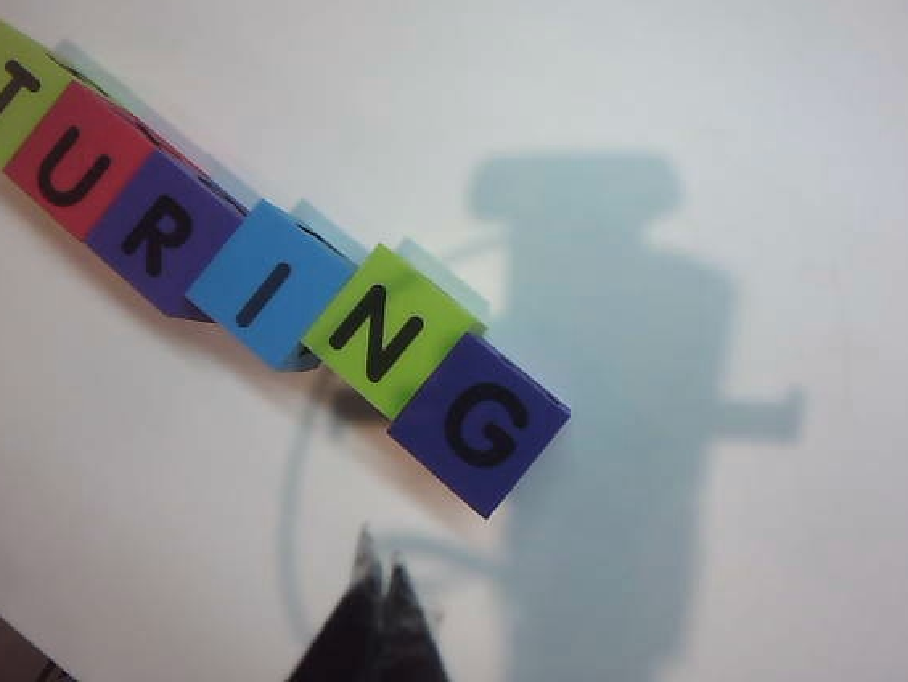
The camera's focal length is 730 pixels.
Estimate the width of the purple block @ 479,420: is it below 0.08 m? Reply YES or NO.
YES

Would the blue block @ 272,280 have to shift to the right or to the left to be centred horizontally in the shot?
right

The blue block @ 272,280 stays put; if you carried the purple block @ 479,420 there, would you move it right or left across the image?
left

Is the blue block @ 272,280 less wide than 0.036 m? Reply YES or NO.
NO

